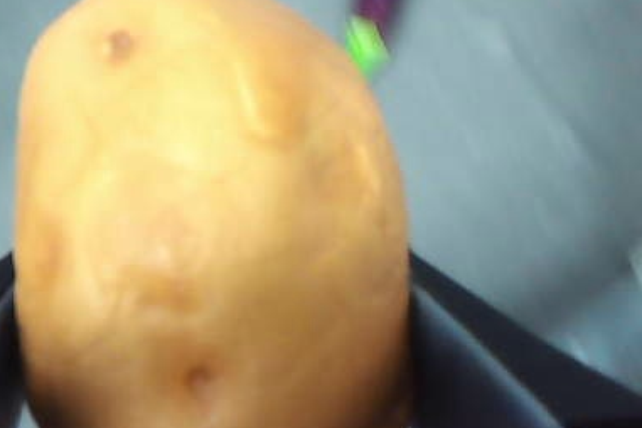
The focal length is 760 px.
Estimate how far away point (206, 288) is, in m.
0.08
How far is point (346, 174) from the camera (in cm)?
9.5
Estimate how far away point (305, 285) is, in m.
0.09
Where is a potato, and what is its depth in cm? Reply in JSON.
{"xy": [211, 251], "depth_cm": 8.4}
